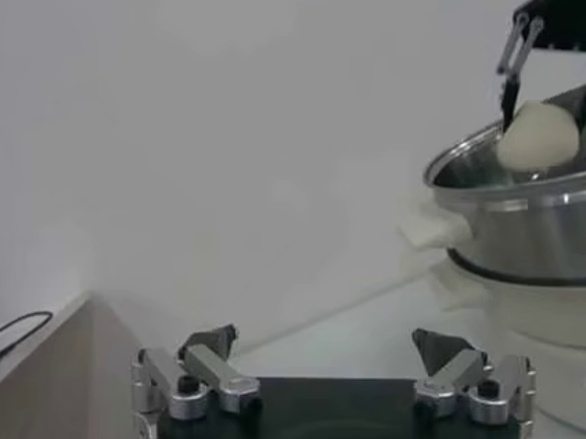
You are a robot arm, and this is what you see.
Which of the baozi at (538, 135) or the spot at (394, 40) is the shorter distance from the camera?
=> The baozi at (538, 135) is nearer the lens.
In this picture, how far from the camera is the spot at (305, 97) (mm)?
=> 669mm, roughly.
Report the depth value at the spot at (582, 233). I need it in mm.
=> The depth is 282mm.
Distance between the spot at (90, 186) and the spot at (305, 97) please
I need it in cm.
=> Estimated: 35.1cm.
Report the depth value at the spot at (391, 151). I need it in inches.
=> 27.0in from the camera.
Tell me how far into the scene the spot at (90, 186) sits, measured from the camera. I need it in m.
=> 0.701m from the camera.
